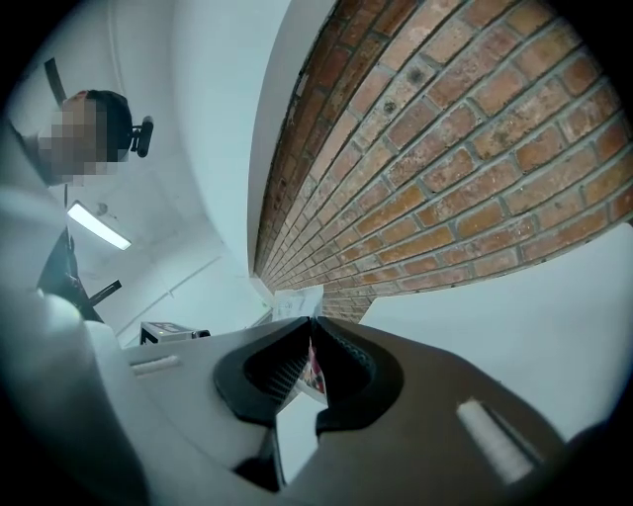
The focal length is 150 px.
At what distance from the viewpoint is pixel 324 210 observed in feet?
1.71

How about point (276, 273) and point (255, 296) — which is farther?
point (255, 296)

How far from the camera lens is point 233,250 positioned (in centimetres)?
203.8

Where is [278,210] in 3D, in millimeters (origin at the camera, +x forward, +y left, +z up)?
(758, 190, 197)

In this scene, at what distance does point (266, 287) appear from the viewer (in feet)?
8.78

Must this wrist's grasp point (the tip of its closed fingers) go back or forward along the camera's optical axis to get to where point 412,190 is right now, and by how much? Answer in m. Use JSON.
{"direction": "forward", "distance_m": 0.177}

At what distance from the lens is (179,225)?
2.42m

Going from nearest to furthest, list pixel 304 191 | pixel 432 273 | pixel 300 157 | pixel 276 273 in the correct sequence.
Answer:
pixel 432 273 < pixel 300 157 < pixel 304 191 < pixel 276 273

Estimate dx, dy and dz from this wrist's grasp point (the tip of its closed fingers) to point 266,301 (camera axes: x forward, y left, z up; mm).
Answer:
(2581, 913, -972)

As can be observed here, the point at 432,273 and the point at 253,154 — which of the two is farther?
the point at 253,154

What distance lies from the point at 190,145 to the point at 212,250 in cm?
219.7

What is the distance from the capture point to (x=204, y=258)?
2568 millimetres

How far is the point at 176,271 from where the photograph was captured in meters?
2.28

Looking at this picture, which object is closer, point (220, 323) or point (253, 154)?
point (253, 154)

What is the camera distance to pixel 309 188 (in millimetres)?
513

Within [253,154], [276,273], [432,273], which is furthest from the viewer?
[276,273]

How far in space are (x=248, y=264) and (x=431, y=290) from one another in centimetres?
180.4

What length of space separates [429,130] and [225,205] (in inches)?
46.84

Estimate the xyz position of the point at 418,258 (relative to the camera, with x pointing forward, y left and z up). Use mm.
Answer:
(357, -283, -27)

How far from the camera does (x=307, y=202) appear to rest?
563 mm

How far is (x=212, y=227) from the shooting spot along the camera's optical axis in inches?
109.44

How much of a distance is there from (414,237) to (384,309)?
0.898 feet

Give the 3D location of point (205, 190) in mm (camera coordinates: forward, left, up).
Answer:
(1355, 1194, 637)

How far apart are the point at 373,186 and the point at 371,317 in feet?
1.41

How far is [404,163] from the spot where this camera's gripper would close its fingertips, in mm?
346

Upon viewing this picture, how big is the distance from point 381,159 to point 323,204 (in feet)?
0.82

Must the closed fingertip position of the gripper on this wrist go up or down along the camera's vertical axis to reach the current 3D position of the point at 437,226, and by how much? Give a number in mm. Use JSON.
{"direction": "up", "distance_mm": 102}
